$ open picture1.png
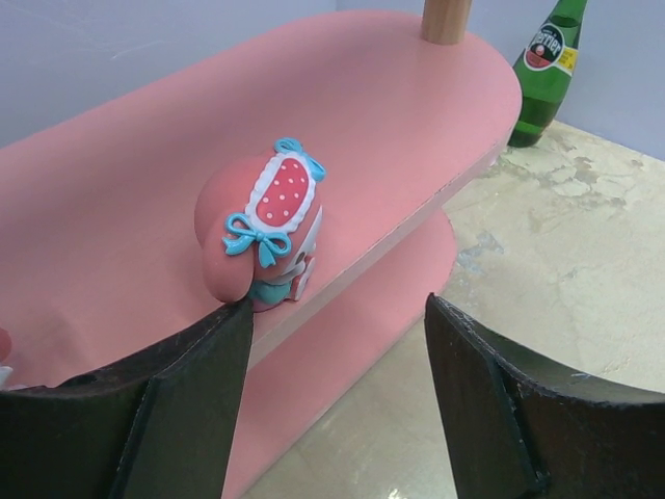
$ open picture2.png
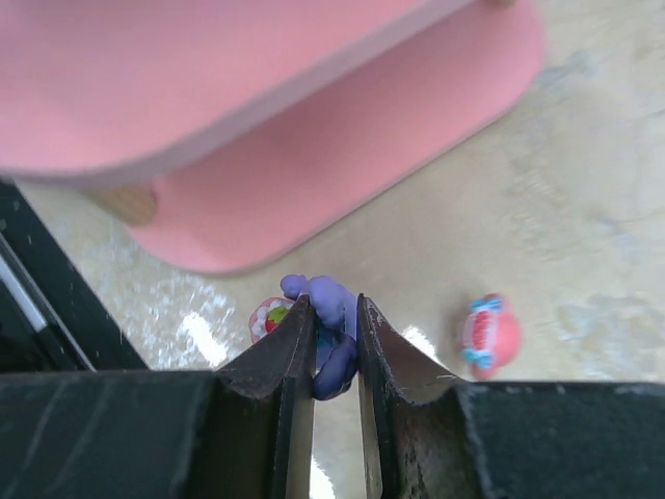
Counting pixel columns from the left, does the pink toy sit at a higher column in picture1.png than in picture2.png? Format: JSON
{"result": "no"}
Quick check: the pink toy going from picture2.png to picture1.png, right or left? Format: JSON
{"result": "left"}
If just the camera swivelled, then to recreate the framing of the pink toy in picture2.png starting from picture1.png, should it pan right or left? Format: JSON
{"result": "left"}
